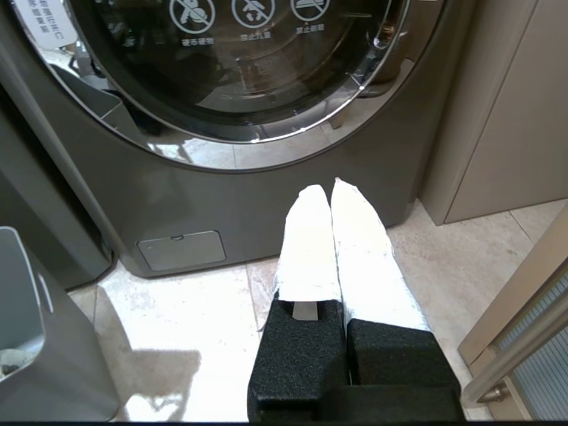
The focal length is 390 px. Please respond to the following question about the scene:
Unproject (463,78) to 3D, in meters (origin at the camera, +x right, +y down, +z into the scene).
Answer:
(0.328, -0.245, 0.707)

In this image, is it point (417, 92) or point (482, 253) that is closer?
point (417, 92)

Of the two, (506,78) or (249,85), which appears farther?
(506,78)

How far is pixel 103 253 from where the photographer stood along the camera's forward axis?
0.861 m

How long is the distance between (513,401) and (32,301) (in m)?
0.854

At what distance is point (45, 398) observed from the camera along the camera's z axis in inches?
21.18

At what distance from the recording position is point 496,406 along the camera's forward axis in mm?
673

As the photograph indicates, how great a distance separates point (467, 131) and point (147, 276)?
72.9 cm

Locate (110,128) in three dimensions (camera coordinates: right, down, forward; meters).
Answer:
(-0.248, -0.121, 0.572)

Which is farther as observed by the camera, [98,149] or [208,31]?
[98,149]

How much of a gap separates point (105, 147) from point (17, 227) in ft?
0.857

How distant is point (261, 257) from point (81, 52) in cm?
54.0

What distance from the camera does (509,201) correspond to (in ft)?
3.077

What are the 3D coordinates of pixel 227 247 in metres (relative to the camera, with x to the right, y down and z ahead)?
(-0.120, 0.071, 0.841)

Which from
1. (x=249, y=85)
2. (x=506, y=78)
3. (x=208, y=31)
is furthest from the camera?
(x=506, y=78)

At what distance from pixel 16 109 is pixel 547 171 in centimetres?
104.3

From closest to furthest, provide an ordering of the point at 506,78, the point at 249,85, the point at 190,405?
the point at 249,85, the point at 506,78, the point at 190,405

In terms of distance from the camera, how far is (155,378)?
2.494ft

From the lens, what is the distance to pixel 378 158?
0.750 m

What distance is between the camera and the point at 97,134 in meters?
0.584

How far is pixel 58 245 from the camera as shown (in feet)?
2.540

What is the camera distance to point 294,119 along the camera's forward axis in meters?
0.634

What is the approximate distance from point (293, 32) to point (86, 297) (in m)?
0.697
